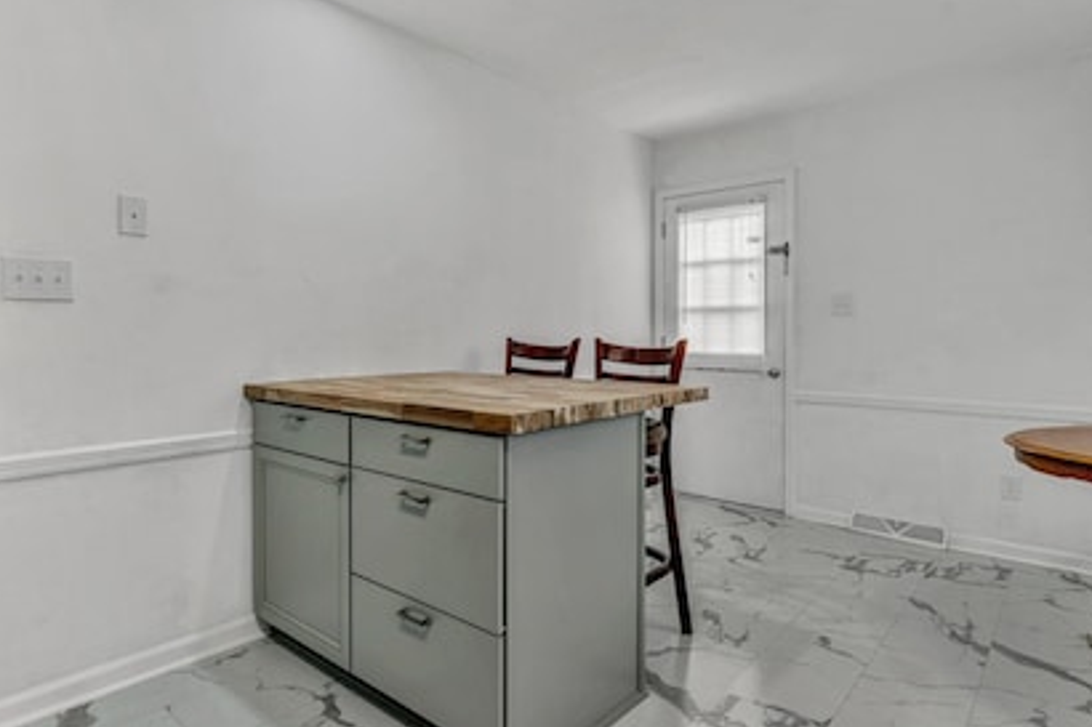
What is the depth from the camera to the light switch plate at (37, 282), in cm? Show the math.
Opposite edges: (0, 278), (73, 281)
True size across the line of sight: about 20.6 cm
Size in pixels = sqrt((73 - 0)^2 + (281 - 278)^2) = 73 px
Focal length: about 680 px
Distance = focal length * true size / size in pixels = 680 * 20.6 / 73 = 191.9 cm
